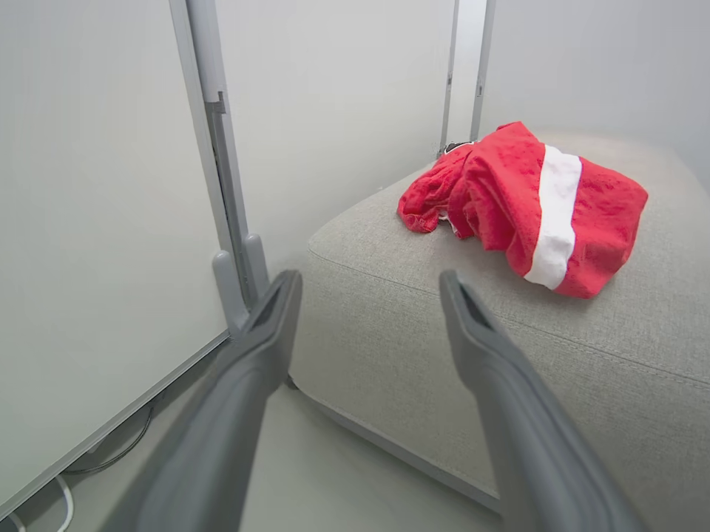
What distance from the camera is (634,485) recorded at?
11.20 inches

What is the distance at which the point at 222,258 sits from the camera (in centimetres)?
66.0

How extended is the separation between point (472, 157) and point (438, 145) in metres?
1.182

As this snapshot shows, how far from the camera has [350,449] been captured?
58.0cm

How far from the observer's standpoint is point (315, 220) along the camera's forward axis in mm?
876

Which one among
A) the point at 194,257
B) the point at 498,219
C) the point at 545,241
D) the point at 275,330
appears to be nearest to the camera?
the point at 275,330

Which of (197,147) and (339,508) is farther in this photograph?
(197,147)

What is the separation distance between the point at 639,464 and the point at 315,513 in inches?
15.99

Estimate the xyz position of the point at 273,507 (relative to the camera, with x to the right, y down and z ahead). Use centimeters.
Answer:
(-11.3, 33.7, 51.2)

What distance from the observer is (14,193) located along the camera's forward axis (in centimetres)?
39.3

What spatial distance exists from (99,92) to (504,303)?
0.520 meters

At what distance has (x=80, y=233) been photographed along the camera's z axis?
0.460 m

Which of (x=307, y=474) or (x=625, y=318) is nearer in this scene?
(x=625, y=318)

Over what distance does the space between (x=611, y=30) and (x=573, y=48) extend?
0.365 ft

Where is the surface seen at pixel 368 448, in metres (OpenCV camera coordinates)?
(0.022, 0.291, 0.581)

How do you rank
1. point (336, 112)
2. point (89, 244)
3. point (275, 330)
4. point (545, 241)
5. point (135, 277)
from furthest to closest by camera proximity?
point (336, 112) → point (135, 277) → point (89, 244) → point (545, 241) → point (275, 330)

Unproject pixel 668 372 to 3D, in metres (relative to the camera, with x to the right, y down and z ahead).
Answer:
(0.250, 0.086, 0.267)

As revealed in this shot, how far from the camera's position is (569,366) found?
299 mm

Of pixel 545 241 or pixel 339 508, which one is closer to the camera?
pixel 545 241

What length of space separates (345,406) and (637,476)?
32.2 centimetres

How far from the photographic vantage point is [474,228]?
39.0 cm

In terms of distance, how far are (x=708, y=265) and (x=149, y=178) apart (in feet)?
2.280

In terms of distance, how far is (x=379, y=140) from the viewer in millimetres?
1033
